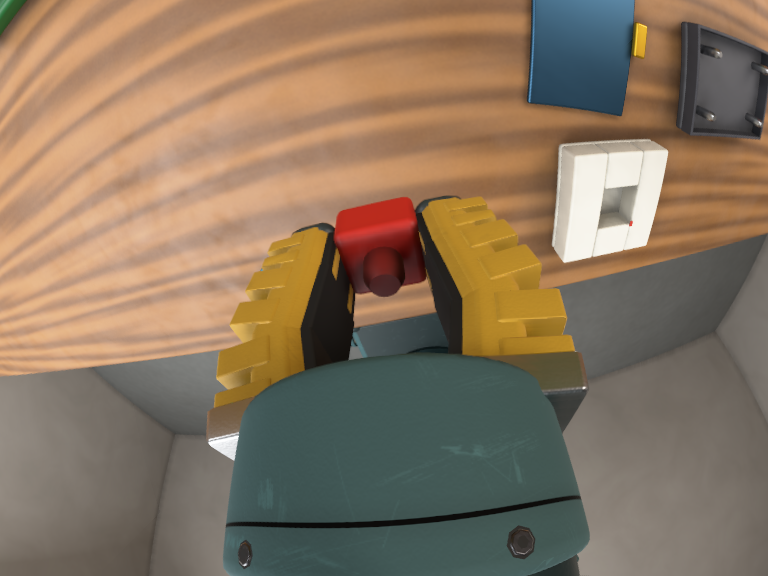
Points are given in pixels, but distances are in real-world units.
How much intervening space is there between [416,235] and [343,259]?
0.087 feet

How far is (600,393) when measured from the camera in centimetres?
185.8

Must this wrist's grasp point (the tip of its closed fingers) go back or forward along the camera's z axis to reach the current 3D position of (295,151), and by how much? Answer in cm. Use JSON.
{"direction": "forward", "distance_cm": 7.4}

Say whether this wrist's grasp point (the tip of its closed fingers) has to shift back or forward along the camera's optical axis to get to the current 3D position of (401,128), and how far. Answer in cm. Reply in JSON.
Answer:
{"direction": "forward", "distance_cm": 6.9}

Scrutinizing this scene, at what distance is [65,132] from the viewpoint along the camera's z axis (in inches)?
5.88

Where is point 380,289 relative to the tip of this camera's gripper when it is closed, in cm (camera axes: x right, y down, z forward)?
(-0.1, 0.9, -1.0)

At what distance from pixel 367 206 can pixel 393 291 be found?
3.3 cm

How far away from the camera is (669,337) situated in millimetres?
1738

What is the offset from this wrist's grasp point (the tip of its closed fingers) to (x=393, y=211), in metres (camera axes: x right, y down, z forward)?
(0.003, -0.017, -0.007)

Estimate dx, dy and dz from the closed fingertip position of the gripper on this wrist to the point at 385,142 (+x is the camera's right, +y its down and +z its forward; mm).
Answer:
(1, -82, 74)

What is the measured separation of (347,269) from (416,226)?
0.095 ft

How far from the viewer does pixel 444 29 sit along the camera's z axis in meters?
0.145

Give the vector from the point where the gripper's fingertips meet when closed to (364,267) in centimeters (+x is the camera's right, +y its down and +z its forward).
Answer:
(-0.6, 0.2, -0.9)

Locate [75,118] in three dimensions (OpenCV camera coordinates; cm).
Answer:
(-22.8, -12.5, 14.5)

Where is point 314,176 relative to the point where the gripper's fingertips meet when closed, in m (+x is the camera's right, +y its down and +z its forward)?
(-0.045, -0.064, 0.087)

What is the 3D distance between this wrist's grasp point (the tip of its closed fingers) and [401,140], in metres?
0.112

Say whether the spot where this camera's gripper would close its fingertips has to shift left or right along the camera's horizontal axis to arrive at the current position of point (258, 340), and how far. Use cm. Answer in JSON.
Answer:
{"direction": "left", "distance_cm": 3.2}

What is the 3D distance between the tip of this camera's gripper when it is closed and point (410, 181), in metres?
0.113

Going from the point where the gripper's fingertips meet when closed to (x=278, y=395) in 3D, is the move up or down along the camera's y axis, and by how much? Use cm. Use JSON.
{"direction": "down", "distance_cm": 2.5}

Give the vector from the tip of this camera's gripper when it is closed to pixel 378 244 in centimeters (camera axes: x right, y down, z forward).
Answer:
(-0.2, -0.6, -0.8)
